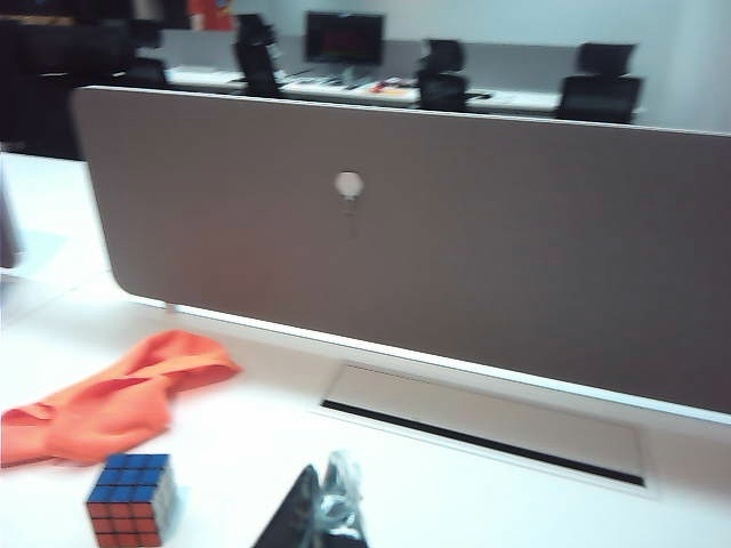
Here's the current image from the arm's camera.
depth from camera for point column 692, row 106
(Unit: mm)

3287 millimeters

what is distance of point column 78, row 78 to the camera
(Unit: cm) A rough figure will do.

176 centimeters

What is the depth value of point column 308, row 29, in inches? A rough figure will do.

156 inches

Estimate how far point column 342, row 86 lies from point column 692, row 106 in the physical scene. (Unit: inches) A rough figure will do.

93 inches

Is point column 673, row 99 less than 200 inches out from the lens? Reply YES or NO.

YES

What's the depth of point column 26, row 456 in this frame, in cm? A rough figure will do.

55 centimeters

